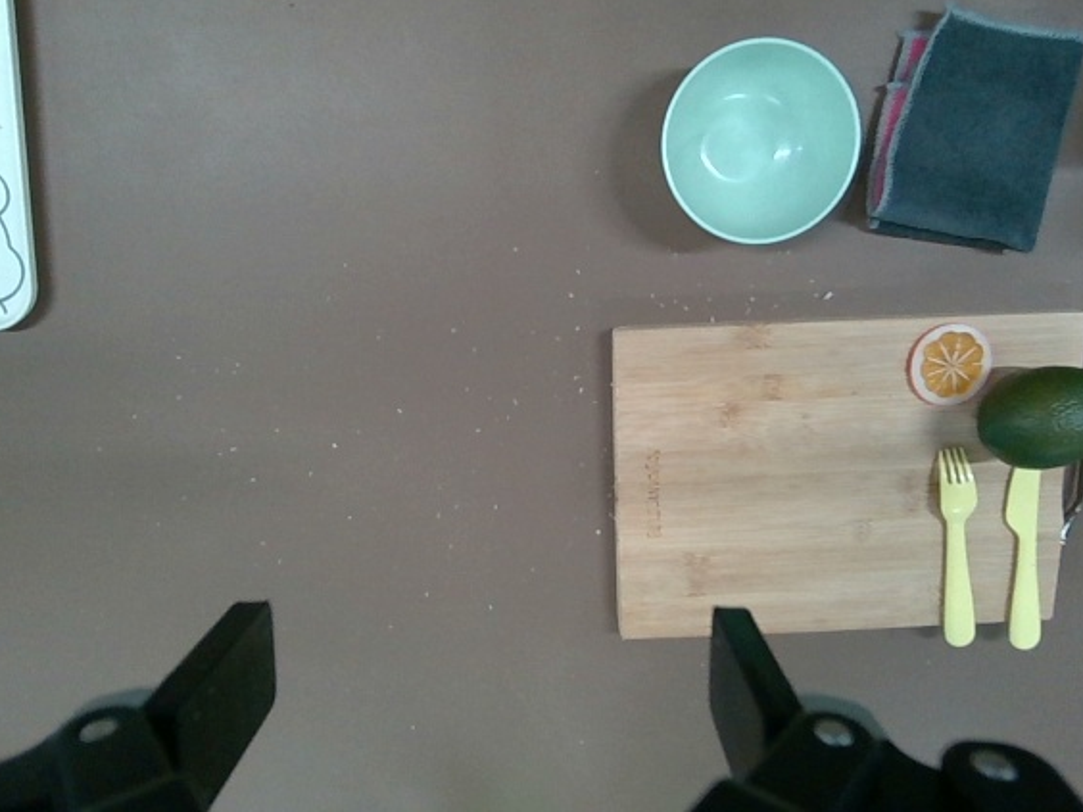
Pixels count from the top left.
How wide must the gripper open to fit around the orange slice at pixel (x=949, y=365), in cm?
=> Around 6 centimetres
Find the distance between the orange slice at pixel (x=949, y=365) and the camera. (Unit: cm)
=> Around 51 centimetres
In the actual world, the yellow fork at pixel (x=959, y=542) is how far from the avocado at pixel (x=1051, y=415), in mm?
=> Around 124 millimetres
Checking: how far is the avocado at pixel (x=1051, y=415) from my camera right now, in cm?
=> Around 46 centimetres
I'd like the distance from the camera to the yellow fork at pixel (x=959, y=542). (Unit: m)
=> Around 0.53 metres
